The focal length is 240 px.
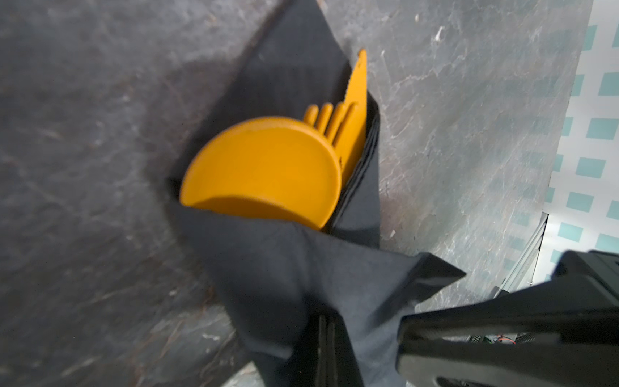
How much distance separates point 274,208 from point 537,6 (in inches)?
10.15

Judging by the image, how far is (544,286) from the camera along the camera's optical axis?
0.315ft

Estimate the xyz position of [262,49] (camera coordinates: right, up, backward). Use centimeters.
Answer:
(-1.3, 3.7, -6.7)

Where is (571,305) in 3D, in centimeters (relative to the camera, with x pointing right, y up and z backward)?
(10.1, -4.0, -8.6)

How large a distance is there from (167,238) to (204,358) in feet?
0.14

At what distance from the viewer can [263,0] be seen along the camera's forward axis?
6.5 cm

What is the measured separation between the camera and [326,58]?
78mm

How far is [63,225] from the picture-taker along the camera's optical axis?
5.4 centimetres

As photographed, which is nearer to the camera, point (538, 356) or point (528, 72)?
point (538, 356)

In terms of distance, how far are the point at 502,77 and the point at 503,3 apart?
0.04m

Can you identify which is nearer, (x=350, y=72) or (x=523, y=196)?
(x=350, y=72)

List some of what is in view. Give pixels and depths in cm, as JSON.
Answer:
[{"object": "spoon", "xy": [263, 170], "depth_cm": 6.3}]

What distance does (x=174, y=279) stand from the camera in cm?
7.0

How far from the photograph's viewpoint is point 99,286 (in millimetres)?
60

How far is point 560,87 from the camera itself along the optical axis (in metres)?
0.28

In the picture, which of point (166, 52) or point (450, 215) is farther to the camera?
point (450, 215)

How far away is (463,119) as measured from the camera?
0.15 metres

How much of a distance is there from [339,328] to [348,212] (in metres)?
0.04
